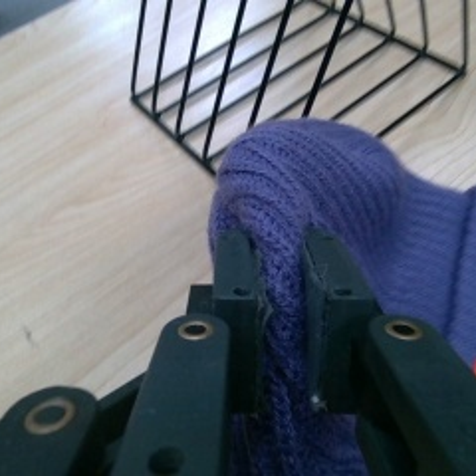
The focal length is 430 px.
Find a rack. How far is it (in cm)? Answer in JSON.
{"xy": [242, 64], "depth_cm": 34.2}
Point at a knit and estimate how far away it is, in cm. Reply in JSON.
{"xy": [473, 264], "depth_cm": 21.0}
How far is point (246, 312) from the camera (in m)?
0.079
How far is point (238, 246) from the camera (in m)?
0.096
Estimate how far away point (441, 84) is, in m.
0.307
